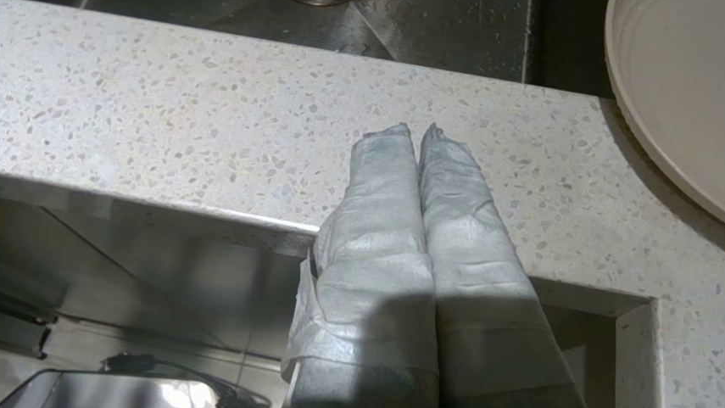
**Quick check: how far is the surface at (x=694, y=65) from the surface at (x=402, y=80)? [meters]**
0.153

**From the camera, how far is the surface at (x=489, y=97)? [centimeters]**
27.2

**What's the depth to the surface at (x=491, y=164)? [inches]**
10.1

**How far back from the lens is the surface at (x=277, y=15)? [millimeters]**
575

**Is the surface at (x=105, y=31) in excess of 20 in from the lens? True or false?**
False.

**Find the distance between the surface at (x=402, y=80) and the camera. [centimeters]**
27.7

